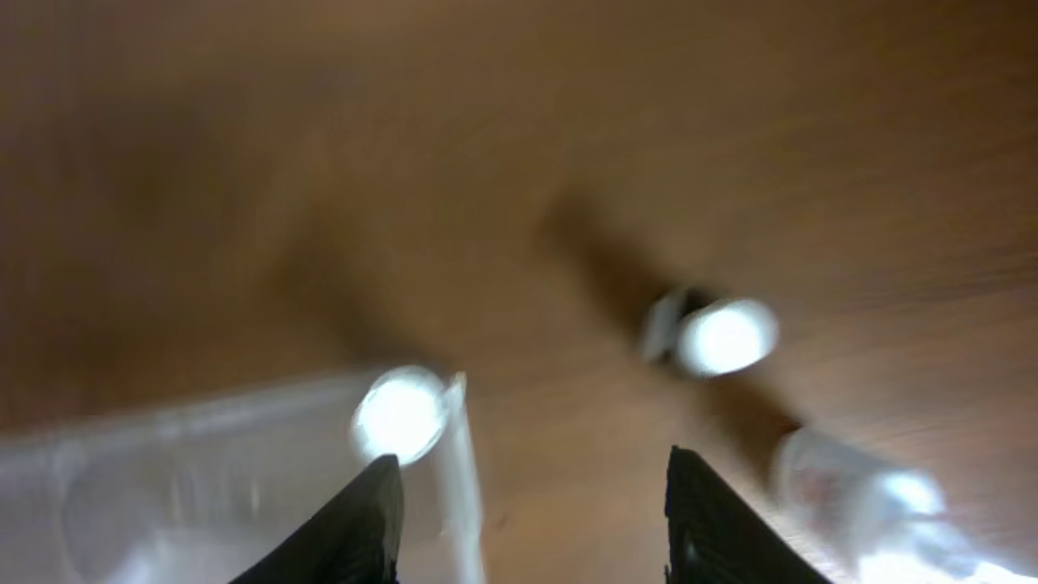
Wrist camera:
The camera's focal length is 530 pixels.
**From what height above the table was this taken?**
35.1 cm

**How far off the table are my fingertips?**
25.5 cm

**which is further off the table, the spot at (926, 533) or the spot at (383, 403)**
the spot at (383, 403)

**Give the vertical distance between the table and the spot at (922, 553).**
11.3 cm

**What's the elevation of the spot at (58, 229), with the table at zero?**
0.0 cm

